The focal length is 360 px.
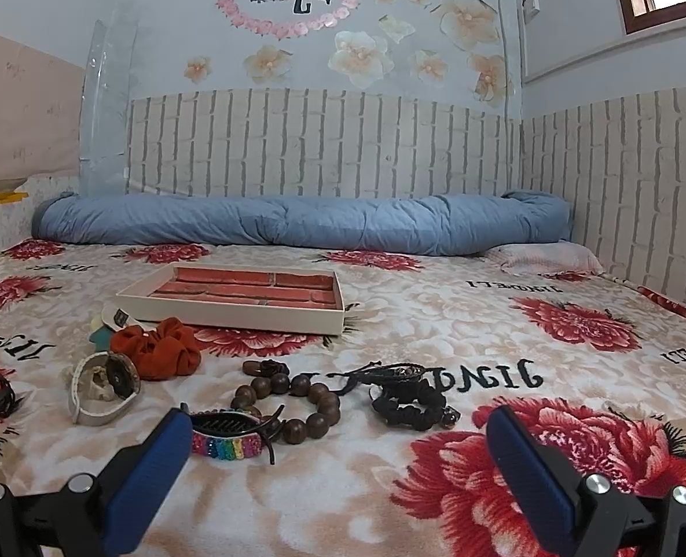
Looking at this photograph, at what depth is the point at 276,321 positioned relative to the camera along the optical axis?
0.460 m

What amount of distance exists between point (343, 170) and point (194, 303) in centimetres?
116.7

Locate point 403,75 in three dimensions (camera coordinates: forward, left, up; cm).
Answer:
(139.5, -27.1, 91.1)

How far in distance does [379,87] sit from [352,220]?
73.5 centimetres

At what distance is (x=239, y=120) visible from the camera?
4.565 feet

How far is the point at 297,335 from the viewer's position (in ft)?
1.546

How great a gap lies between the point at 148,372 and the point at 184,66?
155.2cm

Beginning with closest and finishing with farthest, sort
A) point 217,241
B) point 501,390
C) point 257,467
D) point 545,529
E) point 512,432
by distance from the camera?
point 545,529 → point 512,432 → point 257,467 → point 501,390 → point 217,241

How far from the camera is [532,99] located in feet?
4.453

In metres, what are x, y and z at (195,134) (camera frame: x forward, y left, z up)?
(1.386, 0.639, 0.643)

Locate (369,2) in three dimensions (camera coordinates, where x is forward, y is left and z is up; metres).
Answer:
(1.291, -0.128, 1.292)

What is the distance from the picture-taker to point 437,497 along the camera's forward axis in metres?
0.188

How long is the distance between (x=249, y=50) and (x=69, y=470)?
1.644 metres

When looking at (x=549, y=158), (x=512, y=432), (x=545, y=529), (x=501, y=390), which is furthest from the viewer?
(x=549, y=158)

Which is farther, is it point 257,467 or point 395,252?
point 395,252

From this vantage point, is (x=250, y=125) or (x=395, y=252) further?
(x=250, y=125)

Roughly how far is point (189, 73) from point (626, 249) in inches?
72.31

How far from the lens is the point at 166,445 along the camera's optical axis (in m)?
0.085

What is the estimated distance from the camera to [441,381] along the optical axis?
0.353 meters

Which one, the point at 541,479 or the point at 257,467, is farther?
the point at 257,467

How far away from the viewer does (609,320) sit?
1.963 ft

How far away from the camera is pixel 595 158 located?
3.235 feet

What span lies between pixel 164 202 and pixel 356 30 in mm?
1112
